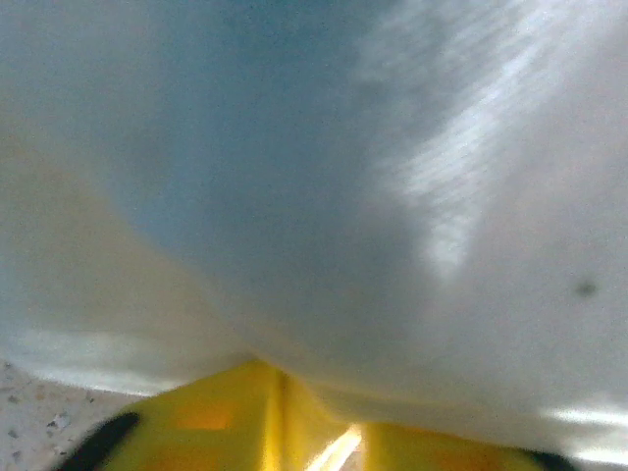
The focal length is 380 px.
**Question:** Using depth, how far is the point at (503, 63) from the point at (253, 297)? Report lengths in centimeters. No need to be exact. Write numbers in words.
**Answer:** seven centimetres

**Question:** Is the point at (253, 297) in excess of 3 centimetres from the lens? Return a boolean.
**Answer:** true

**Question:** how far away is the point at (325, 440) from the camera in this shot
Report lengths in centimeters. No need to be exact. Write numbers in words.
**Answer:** nine centimetres

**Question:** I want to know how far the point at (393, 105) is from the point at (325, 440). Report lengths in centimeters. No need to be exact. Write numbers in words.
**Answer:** eight centimetres

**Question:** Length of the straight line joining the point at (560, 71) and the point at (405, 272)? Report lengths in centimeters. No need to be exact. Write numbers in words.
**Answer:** five centimetres

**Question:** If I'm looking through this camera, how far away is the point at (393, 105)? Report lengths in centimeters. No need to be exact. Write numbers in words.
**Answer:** seven centimetres

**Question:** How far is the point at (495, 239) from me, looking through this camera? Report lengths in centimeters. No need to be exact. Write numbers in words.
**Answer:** eight centimetres

